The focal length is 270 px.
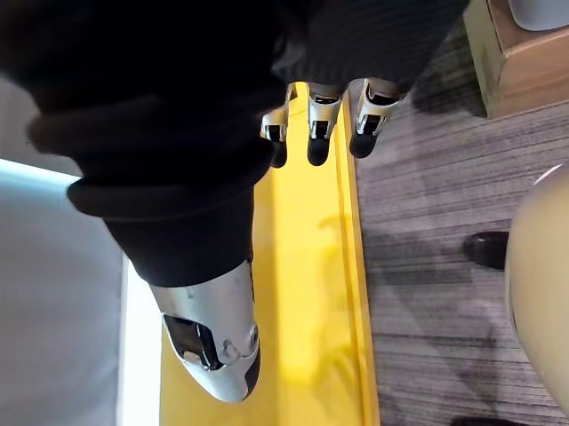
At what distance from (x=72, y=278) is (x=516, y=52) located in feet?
3.545

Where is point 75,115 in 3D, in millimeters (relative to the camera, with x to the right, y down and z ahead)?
(-32, -17, 42)

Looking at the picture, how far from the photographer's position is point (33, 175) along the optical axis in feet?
2.384

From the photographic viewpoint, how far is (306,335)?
44.0cm

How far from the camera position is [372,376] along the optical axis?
407mm

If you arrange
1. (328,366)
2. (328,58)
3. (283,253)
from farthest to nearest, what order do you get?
(283,253), (328,366), (328,58)

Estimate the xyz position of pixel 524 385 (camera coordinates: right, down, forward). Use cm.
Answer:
(42.3, 28.0, 45.5)

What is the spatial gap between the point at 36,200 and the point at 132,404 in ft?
2.163

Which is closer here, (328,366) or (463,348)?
(328,366)

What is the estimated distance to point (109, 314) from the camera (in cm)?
85.4

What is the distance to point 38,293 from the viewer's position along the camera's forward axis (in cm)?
70.1

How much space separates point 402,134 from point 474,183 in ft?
0.592

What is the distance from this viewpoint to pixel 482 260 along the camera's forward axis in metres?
0.510

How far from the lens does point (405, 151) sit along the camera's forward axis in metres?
0.604

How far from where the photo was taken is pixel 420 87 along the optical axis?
23.89 inches

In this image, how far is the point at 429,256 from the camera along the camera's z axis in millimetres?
555

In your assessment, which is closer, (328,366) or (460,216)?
(328,366)

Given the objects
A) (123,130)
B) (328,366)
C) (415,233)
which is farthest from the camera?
(415,233)

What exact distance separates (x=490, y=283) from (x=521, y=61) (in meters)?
0.365

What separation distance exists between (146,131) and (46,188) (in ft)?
3.098

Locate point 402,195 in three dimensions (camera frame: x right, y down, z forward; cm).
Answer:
(27.4, -6.0, 59.6)

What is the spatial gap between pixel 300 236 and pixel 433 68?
0.489 meters

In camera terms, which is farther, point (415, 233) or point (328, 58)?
point (415, 233)
